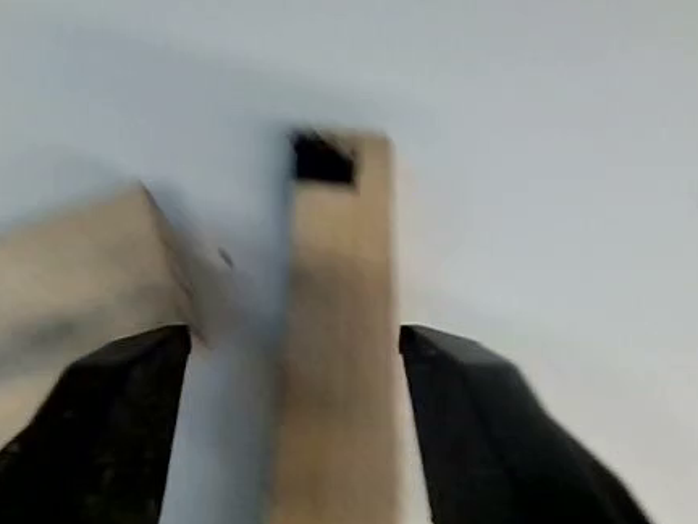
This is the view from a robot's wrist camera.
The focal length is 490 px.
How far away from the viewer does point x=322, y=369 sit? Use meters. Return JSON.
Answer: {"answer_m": 0.105}
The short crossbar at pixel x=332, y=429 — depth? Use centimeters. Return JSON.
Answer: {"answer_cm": 9.8}
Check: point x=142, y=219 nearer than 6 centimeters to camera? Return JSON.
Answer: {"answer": false}
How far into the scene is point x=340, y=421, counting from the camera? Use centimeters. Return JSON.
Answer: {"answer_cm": 9.9}
